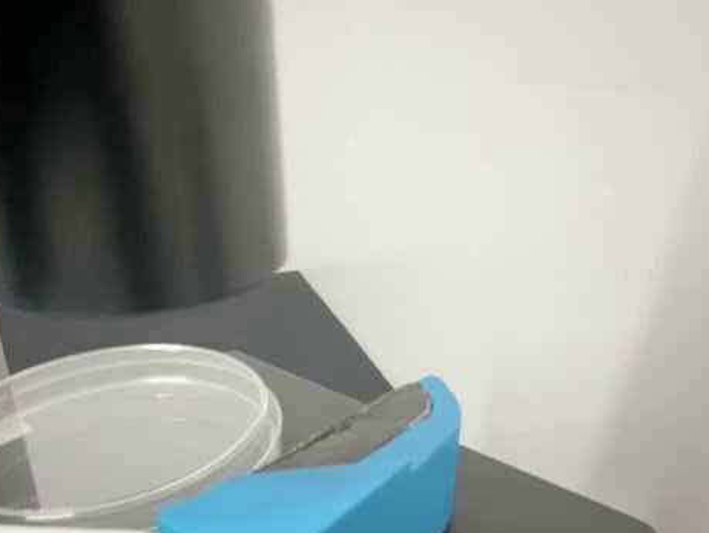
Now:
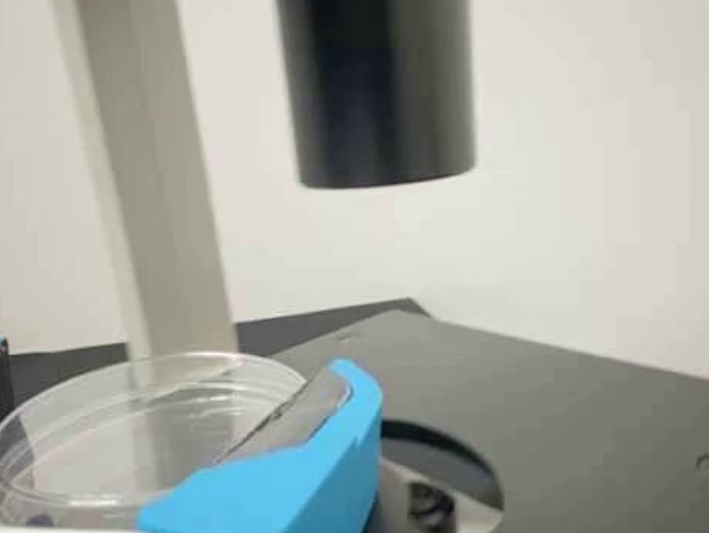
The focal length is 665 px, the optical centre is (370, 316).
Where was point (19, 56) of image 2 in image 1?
out of view
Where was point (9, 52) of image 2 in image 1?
out of view
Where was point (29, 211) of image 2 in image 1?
out of view
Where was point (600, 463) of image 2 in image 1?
out of view
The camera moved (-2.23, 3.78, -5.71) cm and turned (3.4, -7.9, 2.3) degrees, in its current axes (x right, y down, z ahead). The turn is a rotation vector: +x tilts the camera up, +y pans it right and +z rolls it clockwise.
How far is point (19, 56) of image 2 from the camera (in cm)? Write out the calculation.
Match in image 1: out of view, so can't triangulate
Estimated depth: about 82.3 cm
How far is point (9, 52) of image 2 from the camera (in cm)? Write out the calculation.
Match in image 1: out of view, so can't triangulate
Estimated depth: about 82.2 cm
